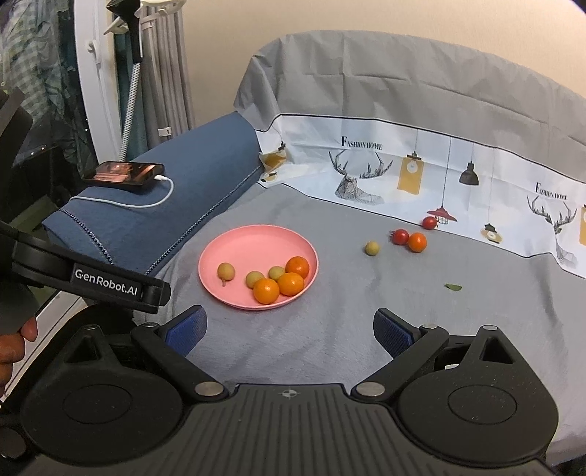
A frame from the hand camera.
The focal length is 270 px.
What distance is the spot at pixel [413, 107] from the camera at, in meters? I'd say 0.60 m.
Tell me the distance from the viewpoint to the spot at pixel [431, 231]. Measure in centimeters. The depth is 54 cm.
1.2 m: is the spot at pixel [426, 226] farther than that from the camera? no
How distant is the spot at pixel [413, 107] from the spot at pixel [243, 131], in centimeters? Somewhere around 46 cm.
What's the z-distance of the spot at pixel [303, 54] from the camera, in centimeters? Close to 64 cm.
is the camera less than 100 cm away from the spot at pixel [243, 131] yes
